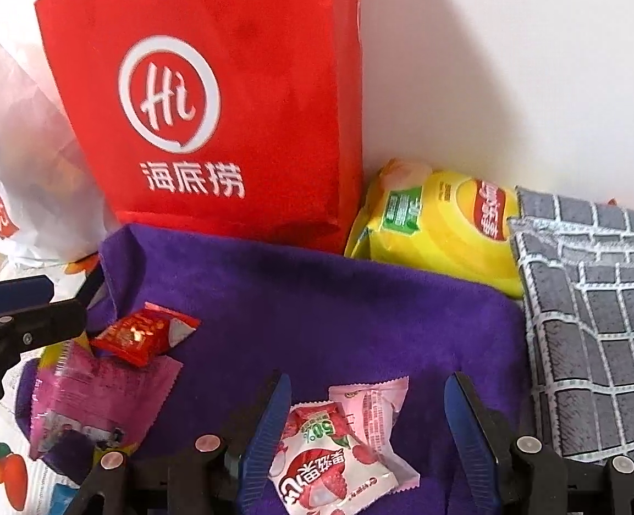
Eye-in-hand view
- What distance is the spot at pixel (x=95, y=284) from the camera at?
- 25.7cm.
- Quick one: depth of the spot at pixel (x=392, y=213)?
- 24.6cm.
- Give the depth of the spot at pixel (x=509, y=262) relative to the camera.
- 22.8cm.
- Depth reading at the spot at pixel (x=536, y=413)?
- 16.9cm.
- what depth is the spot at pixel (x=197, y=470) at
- 6.1cm.
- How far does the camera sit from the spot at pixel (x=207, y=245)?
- 26.3cm.
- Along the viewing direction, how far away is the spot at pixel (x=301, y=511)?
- 13.8cm.
